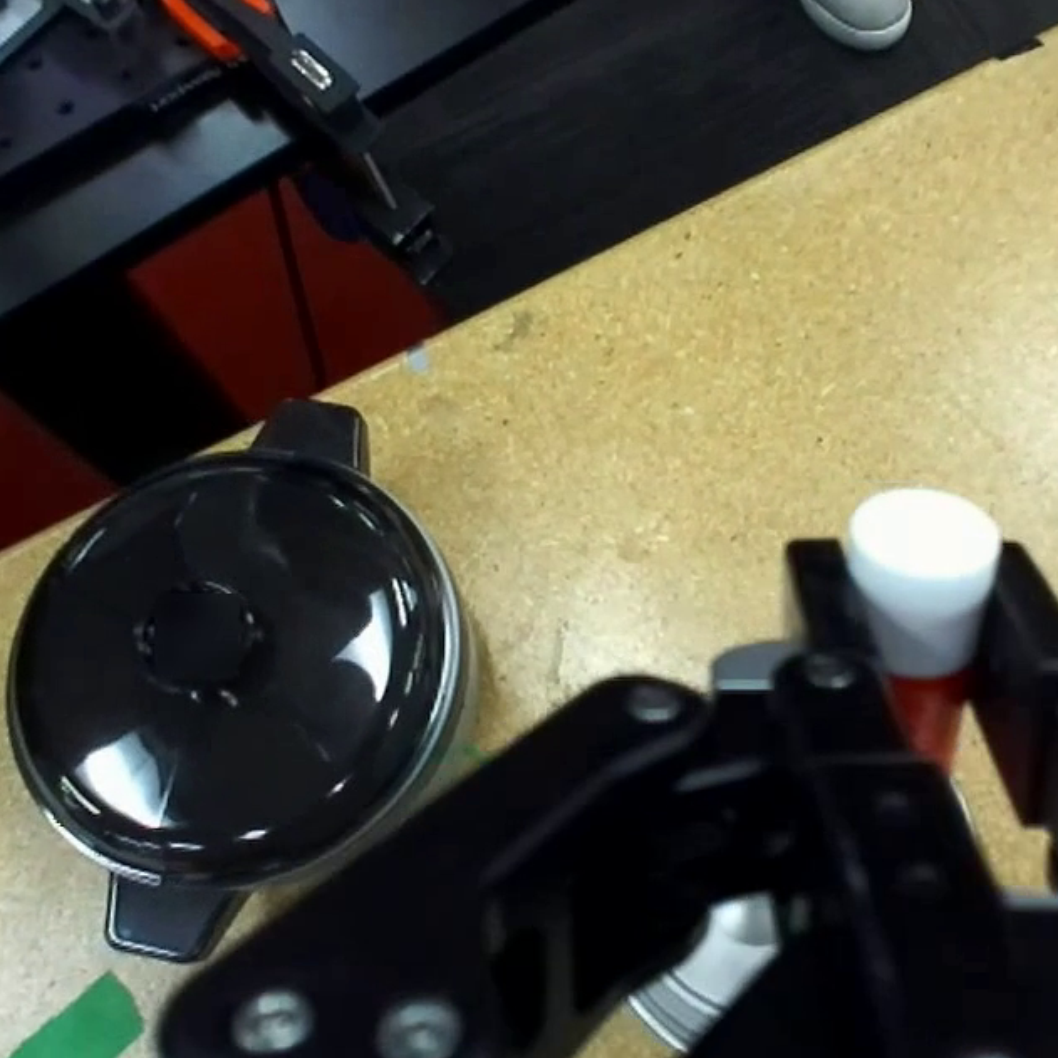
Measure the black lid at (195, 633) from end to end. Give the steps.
Actual size ≈ 11.5 cm
Edges: (85, 523), (374, 812)
Size in pixels = √((374 − 85)² + (812 − 523)²) = 409 px
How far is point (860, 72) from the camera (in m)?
1.410
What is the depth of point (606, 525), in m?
0.418
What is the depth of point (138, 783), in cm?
31.2
